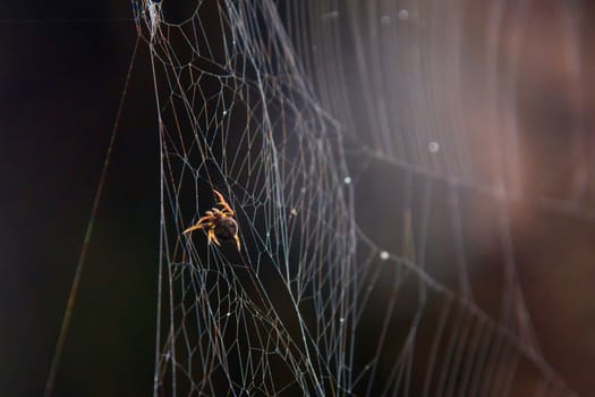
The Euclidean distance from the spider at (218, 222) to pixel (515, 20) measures 10.4 centimetres.
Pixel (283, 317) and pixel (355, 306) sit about 3.9 centimetres from each other.
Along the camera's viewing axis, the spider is 26.3 centimetres out.
